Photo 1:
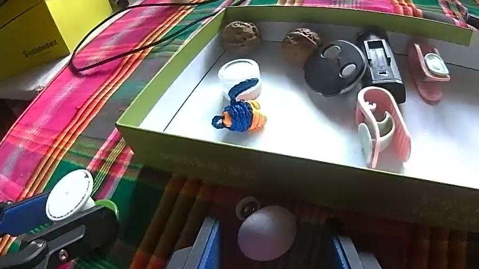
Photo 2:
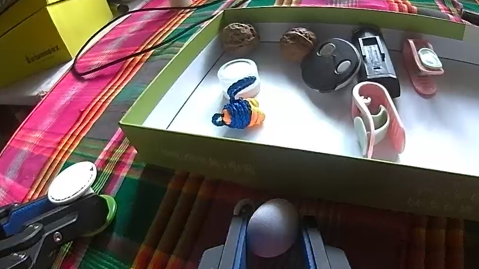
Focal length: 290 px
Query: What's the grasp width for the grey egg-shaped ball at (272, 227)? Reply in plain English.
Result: Around 21 millimetres, I'd say.
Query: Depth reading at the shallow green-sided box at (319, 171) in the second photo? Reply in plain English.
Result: It's 118 millimetres away.
